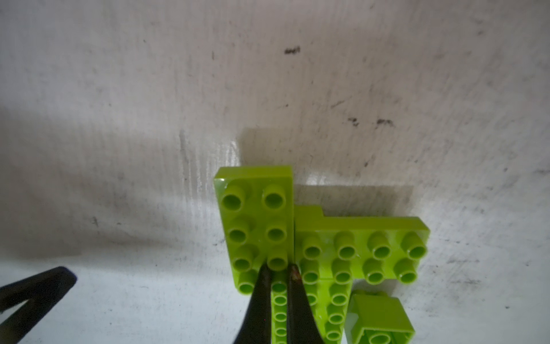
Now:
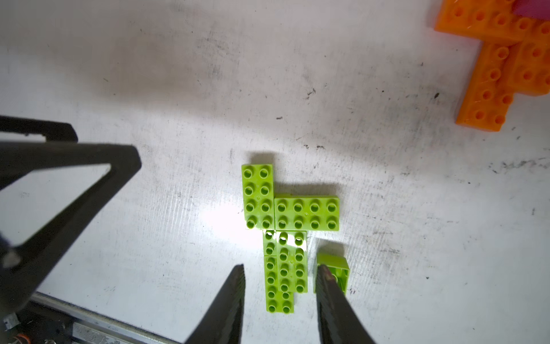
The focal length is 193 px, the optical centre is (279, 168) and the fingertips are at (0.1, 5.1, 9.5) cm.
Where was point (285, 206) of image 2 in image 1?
[320, 249]
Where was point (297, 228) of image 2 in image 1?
[339, 281]
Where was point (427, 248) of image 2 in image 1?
[523, 277]
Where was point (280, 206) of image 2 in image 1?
[308, 249]
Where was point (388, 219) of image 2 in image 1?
[479, 243]
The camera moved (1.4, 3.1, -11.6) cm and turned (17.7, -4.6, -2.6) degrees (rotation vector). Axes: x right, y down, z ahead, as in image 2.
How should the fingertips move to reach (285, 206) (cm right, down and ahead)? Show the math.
In image 1: (320, 249)
Lens distortion: small
With the camera's turn undone = (320, 249) rotated by (-17.7, 4.6, 2.6) degrees = (341, 339)
Parallax in y = 339 - 206 = 133 px
Pixels from centre = 339 - 168 = 171 px
Depth = (focal length * move down - pixels from centre * move ahead) / parallax = (193 * 3.1 - 171 * (-11.6)) / 133 = (598.3 - (-1983.6)) / 133 = 2581.9 / 133 = 19.4 cm
Right of the camera: about 0.6 cm
Down from the camera: about 3.6 cm
Offset = (right, down, depth) - fingertips = (0.6, 3.6, 19.4) - (0.1, 5.1, 9.5) = (0.5, -1.5, 9.9) cm
Would the fingertips close on that exact spot? no
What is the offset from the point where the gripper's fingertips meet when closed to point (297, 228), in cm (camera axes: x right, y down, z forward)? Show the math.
In image 1: (339, 281)
Lens distortion: small
With the camera's turn undone = (339, 281) rotated by (-17.7, 4.6, 2.6) degrees = (369, 394)
Parallax in y = 394 - 228 = 166 px
Pixels from centre = 394 - 168 = 226 px
Depth = (focal length * move down - pixels from centre * move ahead) / parallax = (193 * 3.1 - 226 * (-11.6)) / 166 = (598.3 - (-2621.6)) / 166 = 3219.9 / 166 = 19.4 cm
Right of the camera: about 1.8 cm
Down from the camera: about 5.7 cm
Offset = (right, down, depth) - fingertips = (1.8, 5.7, 19.4) - (0.1, 5.1, 9.5) = (1.7, 0.6, 9.9) cm
Would the fingertips close on that exact spot? no
